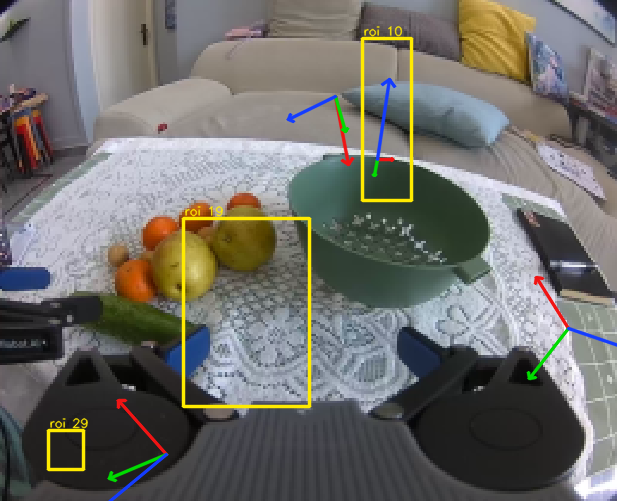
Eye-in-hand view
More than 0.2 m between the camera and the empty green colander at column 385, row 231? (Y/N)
Y.
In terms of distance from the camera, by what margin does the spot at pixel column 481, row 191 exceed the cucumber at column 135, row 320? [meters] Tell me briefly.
0.269 m behind.
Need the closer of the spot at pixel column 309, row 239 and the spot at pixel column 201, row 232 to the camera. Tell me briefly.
I'd say the spot at pixel column 309, row 239.
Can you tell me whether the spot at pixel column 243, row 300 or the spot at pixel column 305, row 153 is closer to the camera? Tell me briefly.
The closer one is the spot at pixel column 243, row 300.
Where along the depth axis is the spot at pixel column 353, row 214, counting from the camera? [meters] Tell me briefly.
Roughly 0.353 m from the viewpoint.
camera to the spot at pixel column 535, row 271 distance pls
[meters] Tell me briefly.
0.303 m.
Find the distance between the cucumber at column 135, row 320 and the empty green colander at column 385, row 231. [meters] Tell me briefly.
Just about 0.293 m.
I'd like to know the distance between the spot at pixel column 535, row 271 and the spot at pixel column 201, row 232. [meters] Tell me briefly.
Straight line: 0.437 m.
